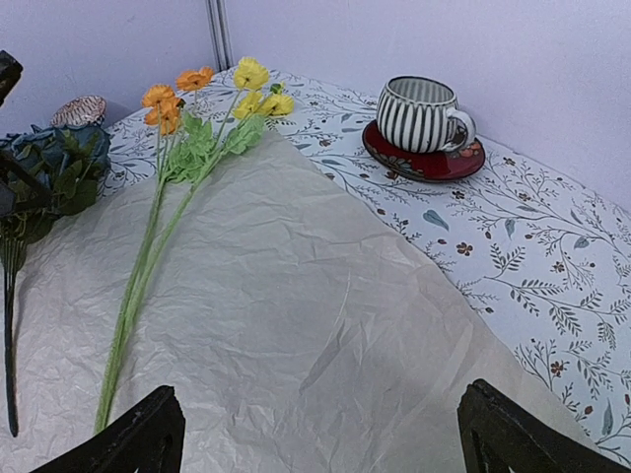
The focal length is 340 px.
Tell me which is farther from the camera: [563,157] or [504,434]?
[563,157]

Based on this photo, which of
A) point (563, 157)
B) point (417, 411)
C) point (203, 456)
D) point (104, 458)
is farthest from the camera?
point (563, 157)

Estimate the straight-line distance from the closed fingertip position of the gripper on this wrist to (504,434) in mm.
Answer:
54

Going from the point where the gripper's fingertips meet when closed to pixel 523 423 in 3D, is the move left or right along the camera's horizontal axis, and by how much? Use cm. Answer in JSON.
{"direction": "right", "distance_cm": 4.9}

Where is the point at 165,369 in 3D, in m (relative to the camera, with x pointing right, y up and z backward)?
(-0.115, -0.102, -0.223)

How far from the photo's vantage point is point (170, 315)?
0.259 meters

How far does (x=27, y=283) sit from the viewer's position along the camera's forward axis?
275 mm

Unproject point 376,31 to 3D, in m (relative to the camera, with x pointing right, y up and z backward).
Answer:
(0.092, 0.317, -0.452)

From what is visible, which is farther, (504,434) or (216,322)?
(216,322)

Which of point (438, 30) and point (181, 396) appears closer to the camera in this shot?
point (181, 396)

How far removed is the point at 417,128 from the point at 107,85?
59.0 cm

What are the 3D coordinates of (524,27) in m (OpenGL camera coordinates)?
(0.257, 0.258, -0.307)

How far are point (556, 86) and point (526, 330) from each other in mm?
311

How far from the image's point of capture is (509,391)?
20.2cm

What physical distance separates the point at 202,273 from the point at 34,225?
0.253 metres

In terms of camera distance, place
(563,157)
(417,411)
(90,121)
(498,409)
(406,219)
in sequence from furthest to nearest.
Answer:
(90,121), (563,157), (406,219), (417,411), (498,409)

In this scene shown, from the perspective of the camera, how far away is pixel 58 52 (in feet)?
1.385

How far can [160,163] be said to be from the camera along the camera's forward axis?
413 mm

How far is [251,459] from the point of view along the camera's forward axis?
178 mm

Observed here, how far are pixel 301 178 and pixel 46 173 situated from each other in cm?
33.1

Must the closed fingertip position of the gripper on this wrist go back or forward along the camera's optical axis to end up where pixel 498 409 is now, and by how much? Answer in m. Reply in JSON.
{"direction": "back", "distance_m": 0.020}

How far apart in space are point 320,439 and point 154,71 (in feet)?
2.380

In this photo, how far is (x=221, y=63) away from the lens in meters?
0.710

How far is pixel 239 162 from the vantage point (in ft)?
1.332

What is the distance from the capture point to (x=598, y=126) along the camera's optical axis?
309 mm

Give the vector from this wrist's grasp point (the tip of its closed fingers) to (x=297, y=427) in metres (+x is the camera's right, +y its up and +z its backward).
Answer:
(-0.014, -0.074, -0.102)

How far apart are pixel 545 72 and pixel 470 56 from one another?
4.19 inches
